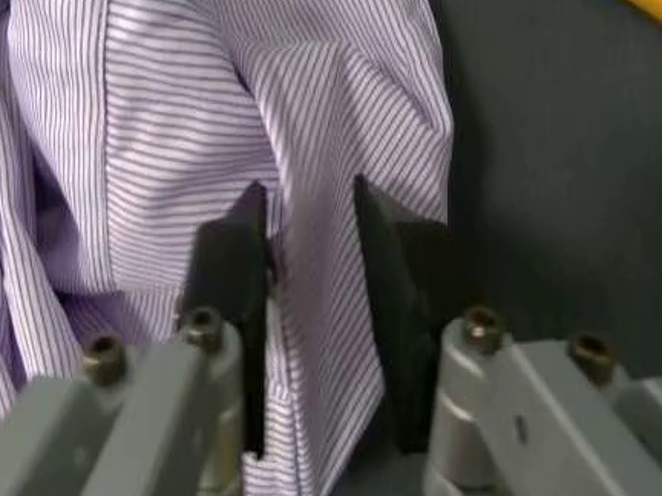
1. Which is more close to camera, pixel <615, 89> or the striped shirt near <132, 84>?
striped shirt near <132, 84>
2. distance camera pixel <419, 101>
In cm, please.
17.1
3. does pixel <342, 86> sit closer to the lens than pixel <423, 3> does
yep
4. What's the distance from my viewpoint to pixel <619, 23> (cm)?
17.0
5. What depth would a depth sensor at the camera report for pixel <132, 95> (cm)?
13.7
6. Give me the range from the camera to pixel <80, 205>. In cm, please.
14.6
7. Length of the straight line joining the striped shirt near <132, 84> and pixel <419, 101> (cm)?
9.3
